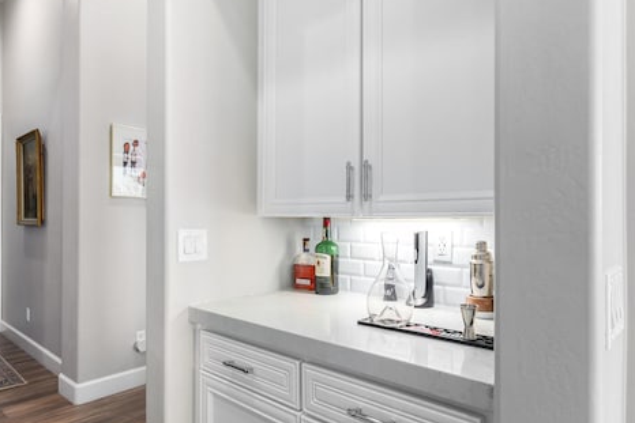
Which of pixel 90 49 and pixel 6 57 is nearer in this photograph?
pixel 90 49

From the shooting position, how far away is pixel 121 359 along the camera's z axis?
3277 mm

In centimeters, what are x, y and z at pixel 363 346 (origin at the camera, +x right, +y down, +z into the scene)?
(13, 37, 118)

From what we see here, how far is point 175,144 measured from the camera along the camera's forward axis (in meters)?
1.68

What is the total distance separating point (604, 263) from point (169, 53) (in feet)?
5.15

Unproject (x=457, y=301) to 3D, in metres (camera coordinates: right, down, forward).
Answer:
(0.54, 0.35, 1.66)

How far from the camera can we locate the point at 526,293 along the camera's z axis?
76 centimetres

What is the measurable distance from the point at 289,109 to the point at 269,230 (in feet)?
1.84

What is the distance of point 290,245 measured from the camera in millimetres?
2160

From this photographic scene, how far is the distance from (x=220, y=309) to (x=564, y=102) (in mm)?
1322

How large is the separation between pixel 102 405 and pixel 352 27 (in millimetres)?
2923

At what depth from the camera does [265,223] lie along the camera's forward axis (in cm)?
203

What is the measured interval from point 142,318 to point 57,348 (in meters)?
0.81

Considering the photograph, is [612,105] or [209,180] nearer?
[612,105]

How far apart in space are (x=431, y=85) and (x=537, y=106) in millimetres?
688

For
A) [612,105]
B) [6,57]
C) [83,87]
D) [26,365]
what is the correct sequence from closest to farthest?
1. [612,105]
2. [83,87]
3. [26,365]
4. [6,57]

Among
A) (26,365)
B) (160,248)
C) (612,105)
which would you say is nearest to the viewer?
(612,105)

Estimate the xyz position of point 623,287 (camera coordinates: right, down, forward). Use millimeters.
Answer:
(666, 167, 928)

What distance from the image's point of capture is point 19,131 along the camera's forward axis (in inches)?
173

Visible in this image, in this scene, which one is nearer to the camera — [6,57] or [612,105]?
[612,105]

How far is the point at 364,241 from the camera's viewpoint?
197 cm

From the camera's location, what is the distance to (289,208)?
186 centimetres

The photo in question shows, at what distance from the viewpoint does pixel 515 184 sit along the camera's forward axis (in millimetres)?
781
